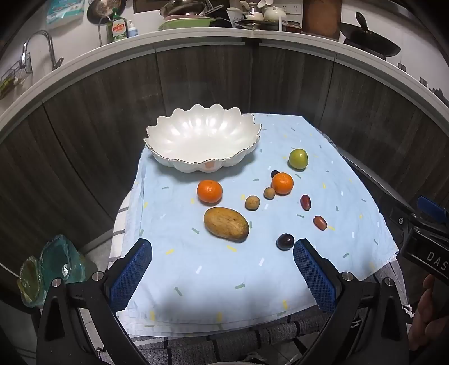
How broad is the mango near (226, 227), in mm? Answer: 49 mm
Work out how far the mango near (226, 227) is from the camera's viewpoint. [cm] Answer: 25.6 cm
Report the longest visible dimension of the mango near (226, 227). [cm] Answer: 7.4 cm
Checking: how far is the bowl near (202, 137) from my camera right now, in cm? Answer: 46.7 cm
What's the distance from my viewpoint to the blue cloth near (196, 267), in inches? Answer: 9.5 in
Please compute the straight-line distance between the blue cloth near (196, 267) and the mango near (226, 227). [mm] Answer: 76 mm
